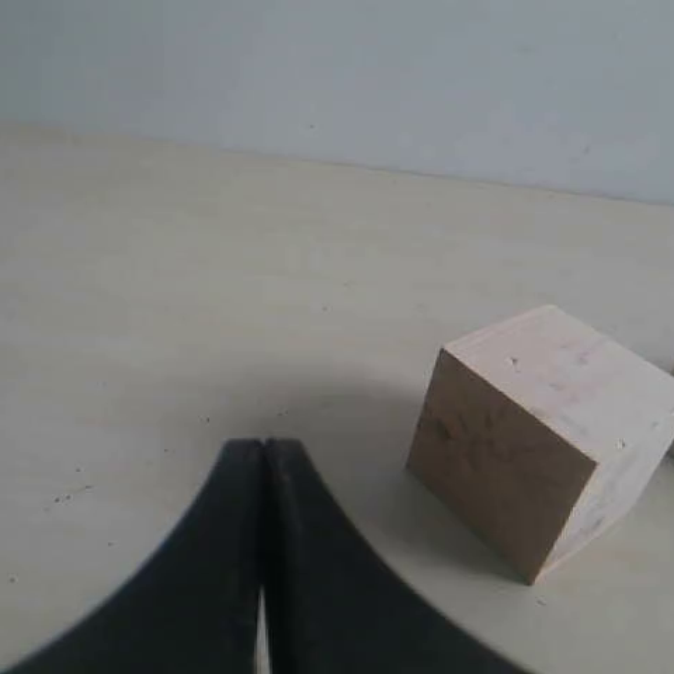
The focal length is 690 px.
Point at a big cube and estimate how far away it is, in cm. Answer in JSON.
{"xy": [546, 435], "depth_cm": 26.3}
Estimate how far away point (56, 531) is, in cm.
30.9
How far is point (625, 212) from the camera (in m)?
0.61
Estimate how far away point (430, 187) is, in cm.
62.8
